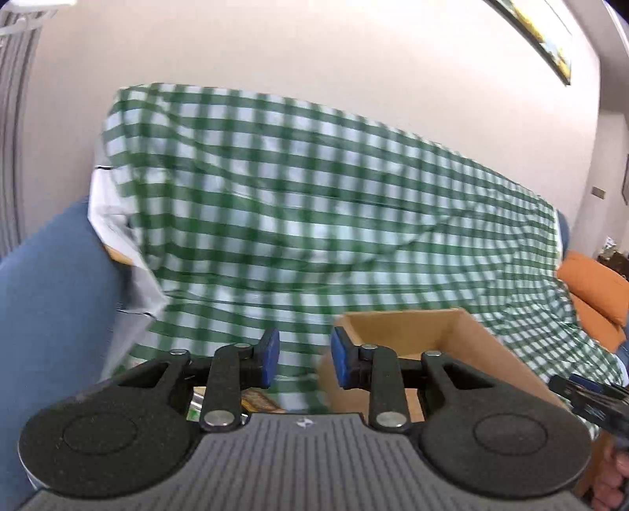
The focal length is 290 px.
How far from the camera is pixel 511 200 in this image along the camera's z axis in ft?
2.848

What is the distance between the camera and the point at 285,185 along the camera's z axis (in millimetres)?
600

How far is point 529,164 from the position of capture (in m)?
0.973

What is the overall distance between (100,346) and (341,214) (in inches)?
21.50

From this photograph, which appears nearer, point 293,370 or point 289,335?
point 293,370

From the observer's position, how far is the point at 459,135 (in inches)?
31.83

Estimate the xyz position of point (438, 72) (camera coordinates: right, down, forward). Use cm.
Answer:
(41.7, -60.1, 71.0)

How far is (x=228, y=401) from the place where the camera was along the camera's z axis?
6.5 centimetres

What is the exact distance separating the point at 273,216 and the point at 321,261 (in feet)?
0.470

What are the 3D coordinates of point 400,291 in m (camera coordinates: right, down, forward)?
(0.232, 0.071, 0.694)

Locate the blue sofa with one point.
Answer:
[51, 299]

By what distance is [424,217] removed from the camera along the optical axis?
724 millimetres

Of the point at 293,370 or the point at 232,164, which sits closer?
the point at 293,370

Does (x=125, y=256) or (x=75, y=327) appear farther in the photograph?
(x=125, y=256)

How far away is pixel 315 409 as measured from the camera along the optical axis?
399 mm

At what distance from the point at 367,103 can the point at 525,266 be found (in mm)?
876

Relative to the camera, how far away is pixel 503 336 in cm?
69.4

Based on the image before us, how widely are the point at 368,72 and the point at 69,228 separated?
2.553ft
